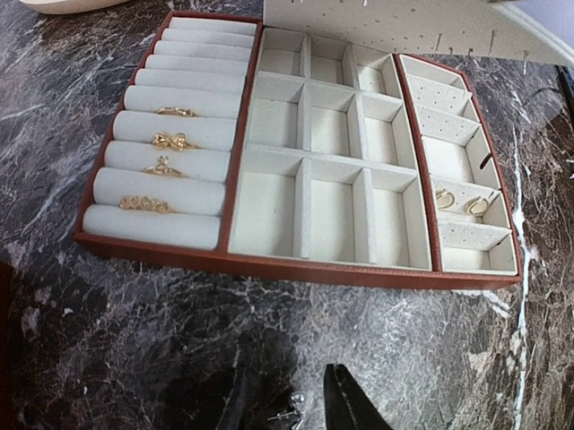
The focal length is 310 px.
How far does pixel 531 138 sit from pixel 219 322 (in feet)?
0.97

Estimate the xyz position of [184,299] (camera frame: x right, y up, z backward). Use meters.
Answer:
(-0.040, -0.035, -0.121)

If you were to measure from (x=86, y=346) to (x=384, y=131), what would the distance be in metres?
0.19

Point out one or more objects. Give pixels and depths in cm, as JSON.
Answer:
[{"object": "tiny silvery earring", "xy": [289, 412], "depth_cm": 10.9}, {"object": "slotted tray", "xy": [296, 267], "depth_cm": 11.2}]

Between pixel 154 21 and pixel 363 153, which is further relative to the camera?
pixel 154 21

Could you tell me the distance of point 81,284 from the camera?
115mm

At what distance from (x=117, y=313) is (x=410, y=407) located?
0.14 meters

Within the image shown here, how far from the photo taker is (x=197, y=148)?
126 millimetres

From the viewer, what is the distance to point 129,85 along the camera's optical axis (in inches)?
5.18

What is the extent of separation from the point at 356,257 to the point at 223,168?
69 millimetres

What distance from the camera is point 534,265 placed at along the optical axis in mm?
157

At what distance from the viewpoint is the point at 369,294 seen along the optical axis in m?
0.13

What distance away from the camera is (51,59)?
0.534 feet

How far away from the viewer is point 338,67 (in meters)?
0.19

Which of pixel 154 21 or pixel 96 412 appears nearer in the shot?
pixel 96 412

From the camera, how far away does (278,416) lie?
0.355ft

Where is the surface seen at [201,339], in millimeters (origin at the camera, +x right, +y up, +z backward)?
(-32, -50, -116)

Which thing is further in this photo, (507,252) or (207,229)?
(507,252)
